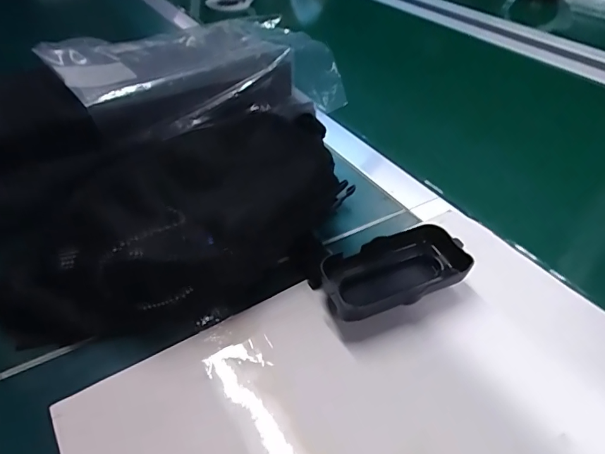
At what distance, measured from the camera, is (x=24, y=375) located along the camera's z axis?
0.933 ft

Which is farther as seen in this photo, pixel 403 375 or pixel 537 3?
pixel 537 3

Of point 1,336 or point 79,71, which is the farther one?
point 79,71

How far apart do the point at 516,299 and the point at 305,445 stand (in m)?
0.187

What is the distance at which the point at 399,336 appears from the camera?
0.309m

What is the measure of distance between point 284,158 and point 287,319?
5.56 inches

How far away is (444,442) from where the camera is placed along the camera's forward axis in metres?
0.257

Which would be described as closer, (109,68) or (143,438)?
(143,438)

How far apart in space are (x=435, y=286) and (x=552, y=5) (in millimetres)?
984

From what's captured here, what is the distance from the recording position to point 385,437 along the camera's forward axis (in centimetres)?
26.0

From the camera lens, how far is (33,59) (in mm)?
412

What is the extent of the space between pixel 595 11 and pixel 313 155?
3.438ft

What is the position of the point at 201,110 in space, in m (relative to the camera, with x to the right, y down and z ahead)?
(-0.089, -0.102, 0.394)

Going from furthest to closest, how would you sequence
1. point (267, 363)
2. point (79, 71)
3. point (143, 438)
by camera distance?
point (79, 71) > point (267, 363) > point (143, 438)

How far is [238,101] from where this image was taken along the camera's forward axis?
40.7cm

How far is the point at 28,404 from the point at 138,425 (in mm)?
71

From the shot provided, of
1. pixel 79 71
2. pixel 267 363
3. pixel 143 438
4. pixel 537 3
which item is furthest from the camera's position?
pixel 537 3

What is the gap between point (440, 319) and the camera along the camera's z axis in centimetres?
31.7

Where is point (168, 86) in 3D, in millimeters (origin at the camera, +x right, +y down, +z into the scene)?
(-114, -119, 380)

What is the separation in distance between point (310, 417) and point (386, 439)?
0.150ft

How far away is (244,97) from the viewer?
41.1 cm

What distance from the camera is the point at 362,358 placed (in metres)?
0.299

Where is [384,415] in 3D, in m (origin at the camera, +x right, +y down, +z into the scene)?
(0.049, 0.114, 0.271)
